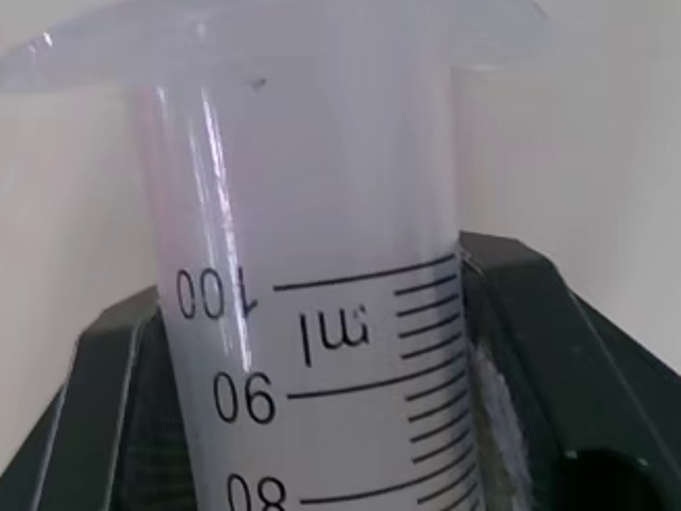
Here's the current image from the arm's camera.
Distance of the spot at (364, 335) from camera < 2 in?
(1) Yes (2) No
(2) No
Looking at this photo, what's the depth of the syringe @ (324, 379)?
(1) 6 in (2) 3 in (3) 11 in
(2) 3 in
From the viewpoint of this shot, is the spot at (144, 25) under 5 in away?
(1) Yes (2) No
(1) Yes
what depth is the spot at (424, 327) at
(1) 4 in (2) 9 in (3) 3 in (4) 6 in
(3) 3 in
